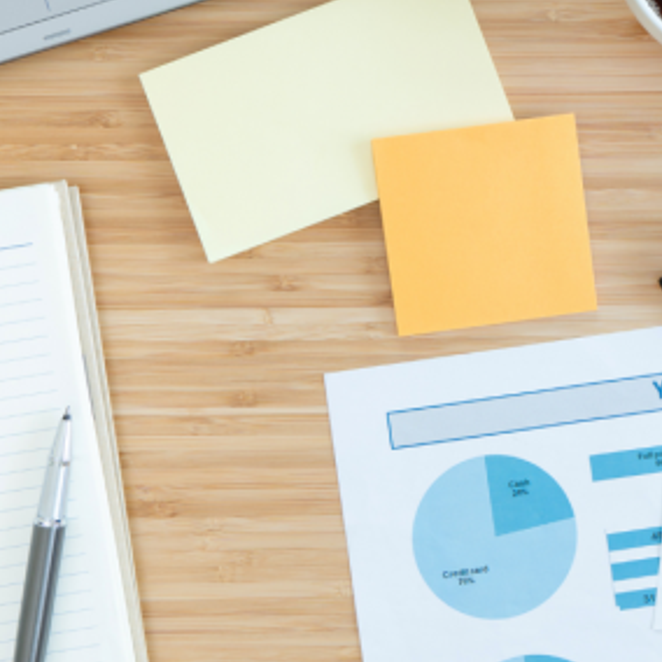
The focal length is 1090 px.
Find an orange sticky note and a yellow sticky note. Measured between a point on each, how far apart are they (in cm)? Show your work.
Orange sticky note: at (486, 224), depth ≈ 40.2 cm
Yellow sticky note: at (320, 106), depth ≈ 40.1 cm
Difference in the image plane ≈ 7.5 cm
Depth difference = 40.2 − 40.1 = 0.1 cm
Straight-line distance = √(difference in the image plane² + depth difference²) = √(7.5² + 0.1²) = 7.5 cm
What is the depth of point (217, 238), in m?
0.40
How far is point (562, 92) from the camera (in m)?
0.41
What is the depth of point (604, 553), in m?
0.40
